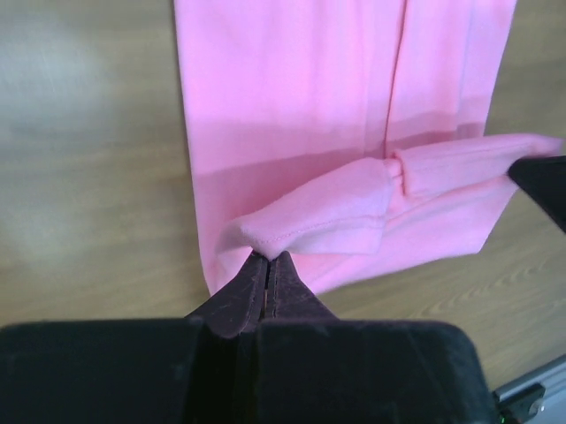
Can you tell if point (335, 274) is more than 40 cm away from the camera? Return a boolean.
false

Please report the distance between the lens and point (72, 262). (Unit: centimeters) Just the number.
19.1

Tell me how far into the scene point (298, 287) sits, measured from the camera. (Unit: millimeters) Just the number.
98

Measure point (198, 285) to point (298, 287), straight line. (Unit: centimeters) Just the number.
14.6

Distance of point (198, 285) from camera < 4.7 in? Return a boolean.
false

